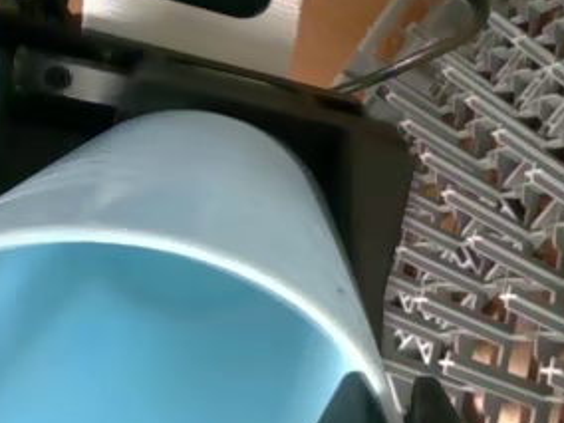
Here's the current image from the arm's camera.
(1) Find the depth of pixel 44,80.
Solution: Its depth is about 15.6 cm.
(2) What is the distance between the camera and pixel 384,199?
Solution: It's roughly 15.0 cm from the lens.
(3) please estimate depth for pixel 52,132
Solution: About 16.2 cm.
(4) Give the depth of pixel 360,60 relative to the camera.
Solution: 64.3 cm or so.
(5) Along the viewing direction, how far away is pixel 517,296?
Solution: The camera is 42.5 cm from pixel 517,296.
